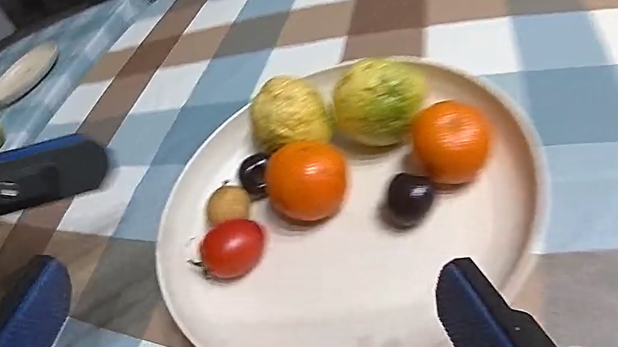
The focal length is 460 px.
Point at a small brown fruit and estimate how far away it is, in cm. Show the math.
Position in the image: (228, 204)
Endpoints: (205, 208), (250, 198)
Apparent size = sqrt((250 - 205)**2 + (208 - 198)**2) = 46 px
Real size ~ 2.5 cm
Distance = focal length * real size / apparent size = 460 * 2.5 / 46 = 25.0 cm
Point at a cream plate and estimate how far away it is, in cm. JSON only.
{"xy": [344, 339], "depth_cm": 18.6}
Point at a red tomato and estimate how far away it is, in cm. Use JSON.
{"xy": [232, 247], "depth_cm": 22.1}
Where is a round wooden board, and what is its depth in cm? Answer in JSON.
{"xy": [22, 73], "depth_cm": 91.3}
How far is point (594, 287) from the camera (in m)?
0.15
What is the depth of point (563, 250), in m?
0.17
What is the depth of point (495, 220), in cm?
19.1
